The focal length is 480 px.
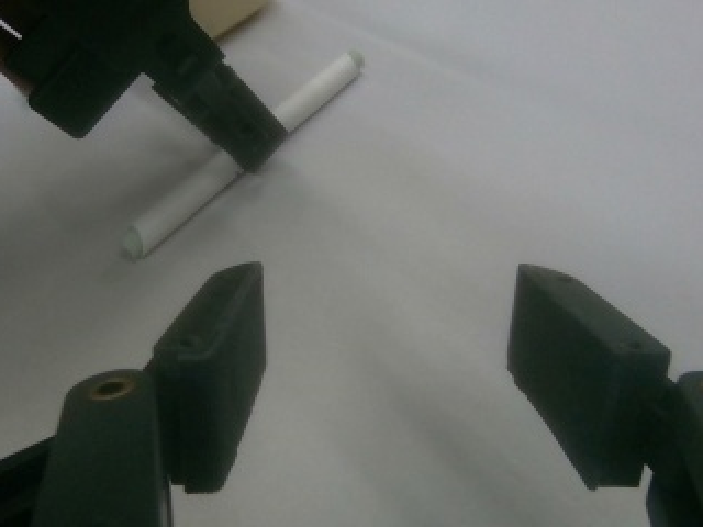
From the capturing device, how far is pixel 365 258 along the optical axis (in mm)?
181

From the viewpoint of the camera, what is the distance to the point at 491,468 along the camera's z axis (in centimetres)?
13.6

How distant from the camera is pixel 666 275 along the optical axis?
6.49 inches

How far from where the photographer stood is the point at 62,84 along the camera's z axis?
15.1cm

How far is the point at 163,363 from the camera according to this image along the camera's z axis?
0.067 m

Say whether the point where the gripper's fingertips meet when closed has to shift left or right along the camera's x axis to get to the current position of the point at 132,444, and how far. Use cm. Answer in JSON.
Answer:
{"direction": "left", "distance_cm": 3.3}

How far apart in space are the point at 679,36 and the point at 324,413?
25.2cm

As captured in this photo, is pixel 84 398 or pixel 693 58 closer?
pixel 84 398

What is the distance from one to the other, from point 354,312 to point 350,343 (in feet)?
0.039

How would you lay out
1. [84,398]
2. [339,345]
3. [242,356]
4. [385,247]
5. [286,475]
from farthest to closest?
[385,247]
[339,345]
[286,475]
[242,356]
[84,398]

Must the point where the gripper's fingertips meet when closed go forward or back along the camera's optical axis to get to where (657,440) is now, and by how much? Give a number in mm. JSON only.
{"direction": "back", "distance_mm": 44}

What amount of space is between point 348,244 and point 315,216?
0.020 meters

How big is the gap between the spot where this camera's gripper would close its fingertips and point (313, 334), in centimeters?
5.9

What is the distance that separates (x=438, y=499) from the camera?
0.435ft

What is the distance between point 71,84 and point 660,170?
218 millimetres

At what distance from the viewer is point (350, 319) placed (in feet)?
0.547

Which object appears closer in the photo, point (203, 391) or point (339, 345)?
point (203, 391)

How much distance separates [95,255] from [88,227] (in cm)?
1.7

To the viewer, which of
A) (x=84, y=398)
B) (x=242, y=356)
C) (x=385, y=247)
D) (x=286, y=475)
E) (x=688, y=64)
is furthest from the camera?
(x=688, y=64)

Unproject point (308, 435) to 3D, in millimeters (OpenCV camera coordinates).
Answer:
(-13, 53, 146)

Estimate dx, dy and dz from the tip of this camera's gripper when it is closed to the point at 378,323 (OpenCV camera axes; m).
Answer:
(0.002, 0.014, 0.052)

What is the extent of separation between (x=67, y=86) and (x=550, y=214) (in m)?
0.175

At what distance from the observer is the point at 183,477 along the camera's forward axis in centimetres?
7.0

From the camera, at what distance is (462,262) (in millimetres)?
175

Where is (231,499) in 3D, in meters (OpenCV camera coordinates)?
(-0.035, 0.068, 0.137)

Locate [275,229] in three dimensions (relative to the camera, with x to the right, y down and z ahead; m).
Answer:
(-0.031, -0.014, 0.193)
